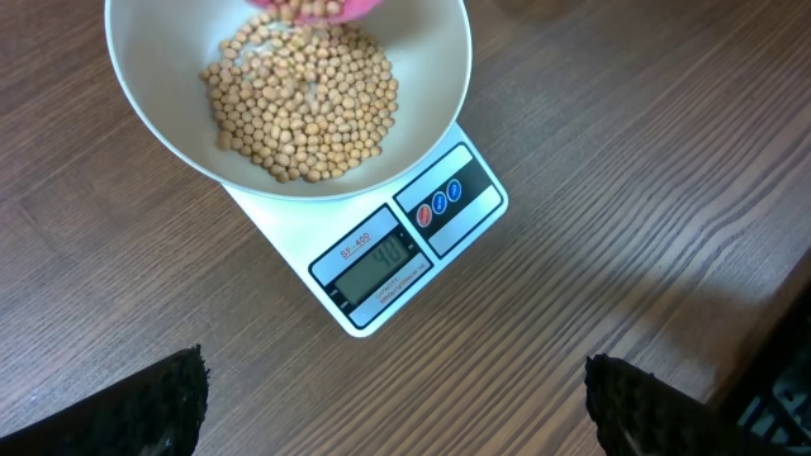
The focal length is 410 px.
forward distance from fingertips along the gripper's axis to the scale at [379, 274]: 0.161 m
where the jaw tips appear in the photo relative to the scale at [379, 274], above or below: below
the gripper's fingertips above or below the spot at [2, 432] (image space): above
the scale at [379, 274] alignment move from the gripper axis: left: 0.018 m / down: 0.075 m
